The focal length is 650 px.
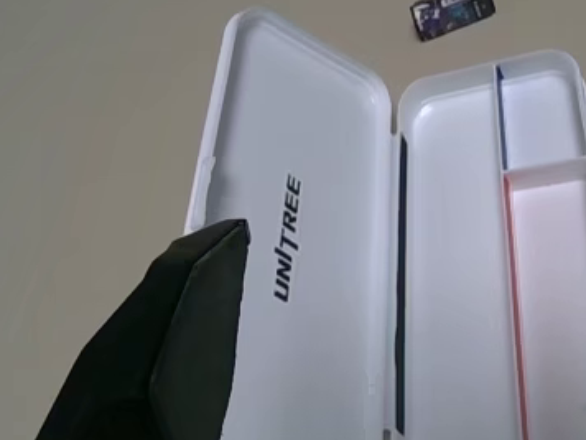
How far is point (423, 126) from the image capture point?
0.310 metres

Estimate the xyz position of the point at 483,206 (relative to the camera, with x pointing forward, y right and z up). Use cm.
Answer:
(27.4, 8.3, 0.6)

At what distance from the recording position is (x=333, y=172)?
280 millimetres

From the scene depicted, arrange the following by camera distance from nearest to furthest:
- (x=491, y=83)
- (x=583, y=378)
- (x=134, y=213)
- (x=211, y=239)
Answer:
(x=211, y=239)
(x=583, y=378)
(x=491, y=83)
(x=134, y=213)

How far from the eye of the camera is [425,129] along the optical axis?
30.9 centimetres

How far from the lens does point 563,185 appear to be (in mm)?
262

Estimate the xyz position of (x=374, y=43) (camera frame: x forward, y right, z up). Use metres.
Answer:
(0.356, 0.045, 0.098)

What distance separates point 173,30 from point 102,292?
186 mm

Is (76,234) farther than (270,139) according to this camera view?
Yes

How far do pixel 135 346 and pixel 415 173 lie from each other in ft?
0.753

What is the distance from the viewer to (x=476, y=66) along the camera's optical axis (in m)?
0.296

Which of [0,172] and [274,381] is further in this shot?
[0,172]

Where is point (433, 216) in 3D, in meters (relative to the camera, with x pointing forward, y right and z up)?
(0.284, 0.063, 0.001)

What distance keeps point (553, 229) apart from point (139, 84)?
28.5 cm

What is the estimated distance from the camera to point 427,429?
243 millimetres

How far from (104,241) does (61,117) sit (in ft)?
0.396

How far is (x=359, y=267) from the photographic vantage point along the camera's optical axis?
0.881ft

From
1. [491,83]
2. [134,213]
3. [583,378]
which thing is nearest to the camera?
[583,378]

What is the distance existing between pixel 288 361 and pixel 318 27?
22.2 cm

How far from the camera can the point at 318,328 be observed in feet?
0.810

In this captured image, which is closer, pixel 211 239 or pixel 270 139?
pixel 211 239

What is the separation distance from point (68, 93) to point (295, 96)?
0.238 metres

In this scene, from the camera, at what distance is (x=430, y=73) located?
329 mm
